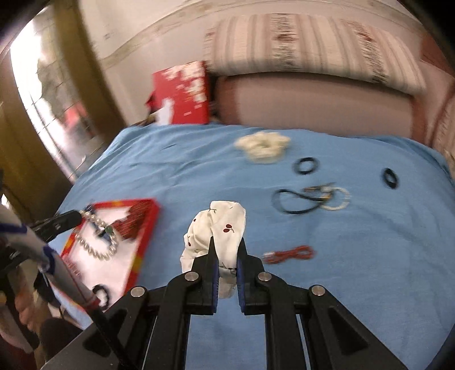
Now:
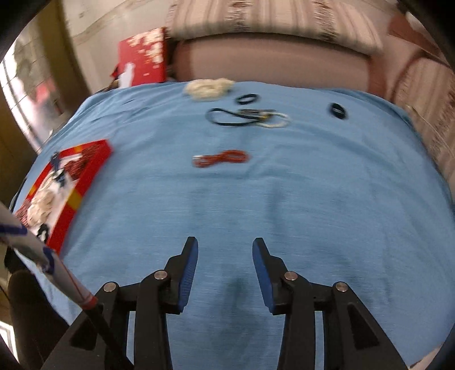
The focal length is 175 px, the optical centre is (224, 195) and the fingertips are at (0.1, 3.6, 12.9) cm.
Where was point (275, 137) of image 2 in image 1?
[338, 223]
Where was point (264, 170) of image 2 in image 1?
[329, 269]
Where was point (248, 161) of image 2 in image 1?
[315, 257]
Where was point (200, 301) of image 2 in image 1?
out of view
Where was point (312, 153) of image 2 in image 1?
[371, 243]
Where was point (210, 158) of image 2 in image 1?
[282, 255]
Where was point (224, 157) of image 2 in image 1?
[295, 254]
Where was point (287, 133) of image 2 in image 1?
[348, 216]
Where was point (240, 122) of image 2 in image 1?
[307, 208]
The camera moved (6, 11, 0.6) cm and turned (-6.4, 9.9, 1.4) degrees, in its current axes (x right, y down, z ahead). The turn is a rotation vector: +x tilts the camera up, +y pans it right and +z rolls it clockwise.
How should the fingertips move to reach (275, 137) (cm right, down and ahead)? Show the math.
In image 1: (338, 223)
Lens distortion: too large to triangulate
Estimated depth: about 26.7 cm
Right of the camera: about 8.4 cm
Down from the camera: about -9.5 cm
From the fingertips = (right, down, depth) - fingertips = (8.4, -9.5, 26.7) - (0.1, 3.6, 12.9) = (8.3, -13.1, 13.8) cm
If I closed now, would that point be between the fingertips? no
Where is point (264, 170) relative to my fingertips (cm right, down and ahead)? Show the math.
In image 1: (329, 269)
Lens distortion: too large to triangulate
Estimated depth: about 22.6 cm
Right of the camera = (x - centre x) * depth / focal length = (264 - 224) * 22.6 / 175 = 5.2 cm
Down from the camera = (y - centre y) * depth / focal length = (170 - 195) * 22.6 / 175 = -3.2 cm
From the fingertips = (right, down, depth) - fingertips = (5.2, -3.2, 22.6) - (0.1, 3.6, 12.9) = (5.1, -6.8, 9.7) cm
If I closed now, would that point be between the fingertips? no
